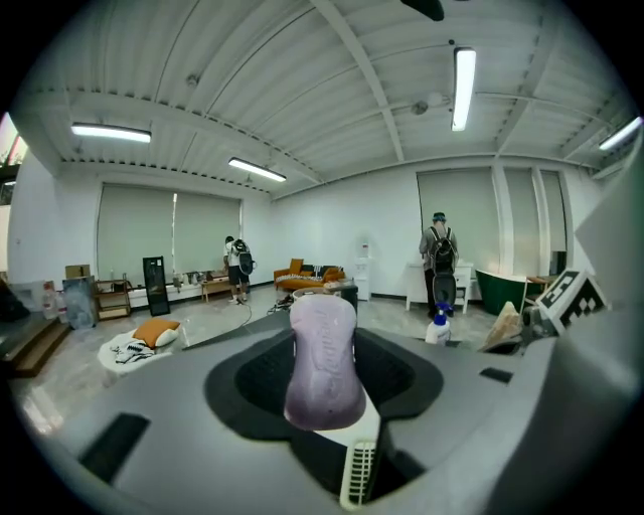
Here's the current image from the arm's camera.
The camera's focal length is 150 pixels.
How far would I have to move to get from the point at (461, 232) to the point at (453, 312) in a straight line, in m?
Roughly 1.40 metres.
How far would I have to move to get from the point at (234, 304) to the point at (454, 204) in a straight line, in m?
Roughly 4.42 metres.
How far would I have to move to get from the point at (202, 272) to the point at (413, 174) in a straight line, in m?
Roughly 4.76 metres.
